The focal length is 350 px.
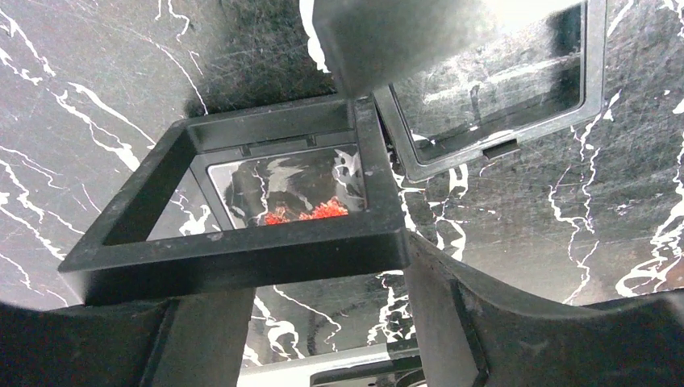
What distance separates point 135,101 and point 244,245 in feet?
0.276

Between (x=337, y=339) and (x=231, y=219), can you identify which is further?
(x=337, y=339)

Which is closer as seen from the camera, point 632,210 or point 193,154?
point 193,154

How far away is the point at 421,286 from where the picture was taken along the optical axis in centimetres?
11.8

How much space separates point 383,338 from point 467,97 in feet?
0.568

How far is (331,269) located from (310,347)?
0.190 metres

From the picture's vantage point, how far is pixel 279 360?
0.830 ft

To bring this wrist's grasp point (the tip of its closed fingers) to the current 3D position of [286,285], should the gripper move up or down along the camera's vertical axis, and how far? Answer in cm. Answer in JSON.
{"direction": "down", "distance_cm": 3.1}

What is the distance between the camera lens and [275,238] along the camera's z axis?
0.070 meters

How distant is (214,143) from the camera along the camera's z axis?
0.396ft

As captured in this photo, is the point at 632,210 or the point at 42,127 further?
the point at 632,210

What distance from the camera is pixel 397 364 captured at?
0.871 feet

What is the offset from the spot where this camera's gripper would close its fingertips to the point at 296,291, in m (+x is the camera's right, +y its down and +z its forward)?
(-0.020, 0.035, 0.046)

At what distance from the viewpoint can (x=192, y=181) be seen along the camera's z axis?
142 mm

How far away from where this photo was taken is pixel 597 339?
1.72 inches

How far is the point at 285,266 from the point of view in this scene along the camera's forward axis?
0.234ft

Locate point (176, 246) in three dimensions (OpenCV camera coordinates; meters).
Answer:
(-0.033, 0.010, 0.072)

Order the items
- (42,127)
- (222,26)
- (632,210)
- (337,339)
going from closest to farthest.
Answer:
(222,26) → (42,127) → (632,210) → (337,339)

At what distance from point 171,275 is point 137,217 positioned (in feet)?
0.084

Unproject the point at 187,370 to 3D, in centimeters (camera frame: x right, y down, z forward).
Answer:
(-3.4, 3.9, 7.8)

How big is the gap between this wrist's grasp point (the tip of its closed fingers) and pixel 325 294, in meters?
0.062

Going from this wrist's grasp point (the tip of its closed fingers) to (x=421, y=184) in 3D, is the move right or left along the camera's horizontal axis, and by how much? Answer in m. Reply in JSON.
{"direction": "right", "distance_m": 0.039}

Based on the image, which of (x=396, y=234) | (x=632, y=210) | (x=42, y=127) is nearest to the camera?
(x=396, y=234)

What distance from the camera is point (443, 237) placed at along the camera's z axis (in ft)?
0.558

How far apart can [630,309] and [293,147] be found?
0.330ft

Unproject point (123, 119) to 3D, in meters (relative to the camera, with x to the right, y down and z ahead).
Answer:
(-0.077, -0.028, 0.125)

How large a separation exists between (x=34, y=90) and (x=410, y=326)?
0.726 feet
